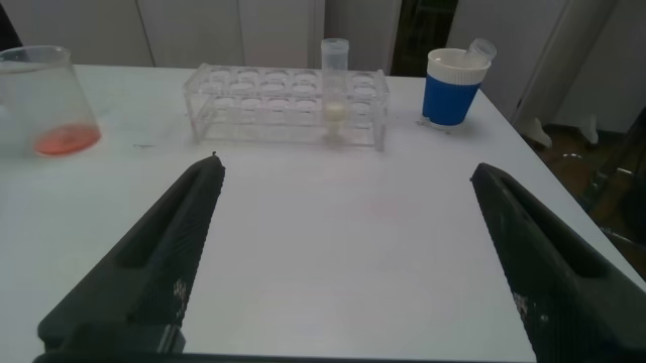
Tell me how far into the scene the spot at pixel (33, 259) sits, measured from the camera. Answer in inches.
Around 10.8 in.
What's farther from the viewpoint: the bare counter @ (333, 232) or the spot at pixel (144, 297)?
The bare counter @ (333, 232) is deeper.
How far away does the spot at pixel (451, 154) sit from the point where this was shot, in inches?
16.2 in or so.
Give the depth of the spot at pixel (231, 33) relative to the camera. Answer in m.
I'd estimate 1.292 m.
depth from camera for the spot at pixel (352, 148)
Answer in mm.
Depth: 414 mm.
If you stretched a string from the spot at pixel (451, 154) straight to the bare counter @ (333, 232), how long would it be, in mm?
Somewhere around 202 mm.
